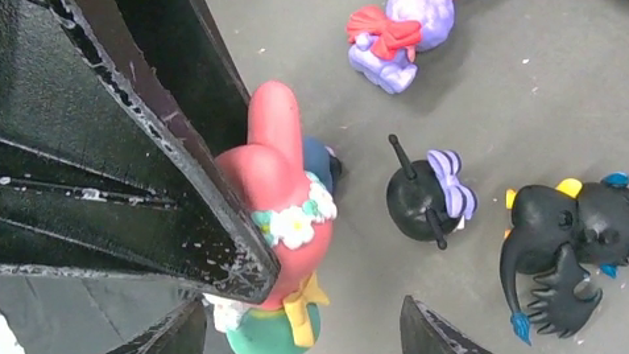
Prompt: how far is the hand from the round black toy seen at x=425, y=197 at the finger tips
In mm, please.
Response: 90mm, roughly.

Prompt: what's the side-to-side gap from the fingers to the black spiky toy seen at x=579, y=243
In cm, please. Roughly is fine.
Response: My estimate is 11cm to the right.

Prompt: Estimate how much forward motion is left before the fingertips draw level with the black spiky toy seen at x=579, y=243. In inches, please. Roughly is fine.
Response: Roughly 2in.

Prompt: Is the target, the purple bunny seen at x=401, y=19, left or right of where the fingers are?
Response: I'm going with right.

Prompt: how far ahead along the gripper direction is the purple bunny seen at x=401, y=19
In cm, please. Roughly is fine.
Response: 16cm in the pointing direction.

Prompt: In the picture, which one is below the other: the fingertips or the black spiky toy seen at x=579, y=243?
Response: The fingertips appear below the black spiky toy seen at x=579, y=243 in the picture.

